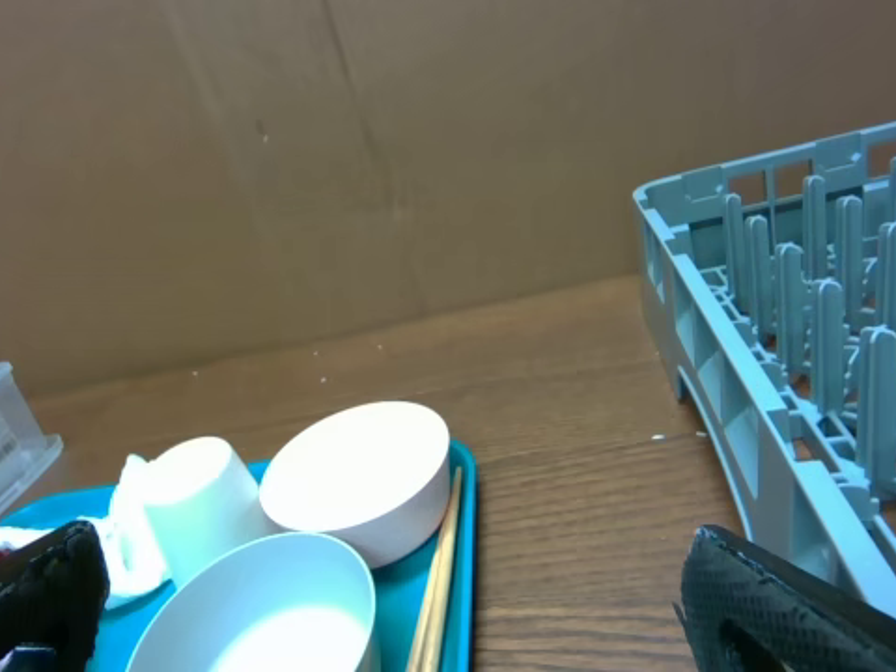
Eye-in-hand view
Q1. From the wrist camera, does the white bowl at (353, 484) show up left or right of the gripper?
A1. Left, I think.

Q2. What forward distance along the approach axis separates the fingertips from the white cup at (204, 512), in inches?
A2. 7.3 in more.

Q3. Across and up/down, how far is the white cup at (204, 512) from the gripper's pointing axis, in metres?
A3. Go 0.104 m left and 0.154 m down.

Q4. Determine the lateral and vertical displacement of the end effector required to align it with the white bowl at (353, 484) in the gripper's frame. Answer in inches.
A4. Move 0.9 in left and 6.1 in down.

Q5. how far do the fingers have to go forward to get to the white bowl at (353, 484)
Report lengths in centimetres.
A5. Estimated 21.2 cm.

